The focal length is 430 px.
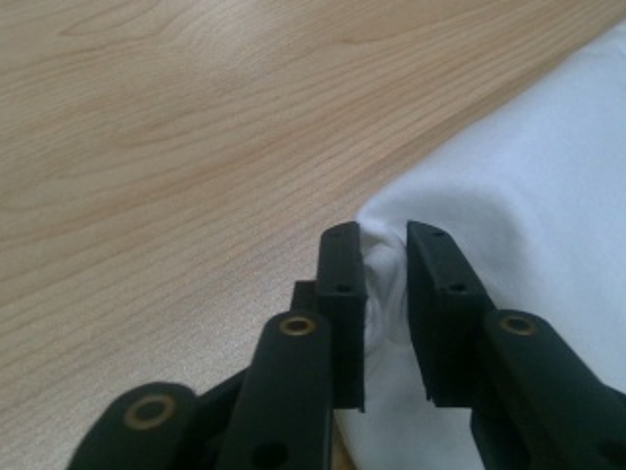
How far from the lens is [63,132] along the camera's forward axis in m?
0.123

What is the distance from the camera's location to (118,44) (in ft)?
0.457

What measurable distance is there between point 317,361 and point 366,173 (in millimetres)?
80

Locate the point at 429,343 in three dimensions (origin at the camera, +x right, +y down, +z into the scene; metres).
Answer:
(0.021, 0.020, 0.076)

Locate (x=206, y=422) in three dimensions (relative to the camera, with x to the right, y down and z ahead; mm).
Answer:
(-15, 26, 61)

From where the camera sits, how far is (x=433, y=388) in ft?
0.245

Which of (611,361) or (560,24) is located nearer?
(611,361)

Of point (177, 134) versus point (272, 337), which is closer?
point (272, 337)

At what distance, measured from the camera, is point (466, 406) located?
75 millimetres

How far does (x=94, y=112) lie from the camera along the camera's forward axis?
0.417 ft

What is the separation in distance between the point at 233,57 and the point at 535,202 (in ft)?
0.343

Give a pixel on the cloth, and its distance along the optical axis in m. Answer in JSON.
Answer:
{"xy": [552, 196], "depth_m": 0.102}

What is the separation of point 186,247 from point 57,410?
45 mm

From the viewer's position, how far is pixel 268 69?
0.468ft

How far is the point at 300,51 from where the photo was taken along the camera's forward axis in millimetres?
148

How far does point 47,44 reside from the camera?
0.446 feet

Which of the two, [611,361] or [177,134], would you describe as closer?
[611,361]
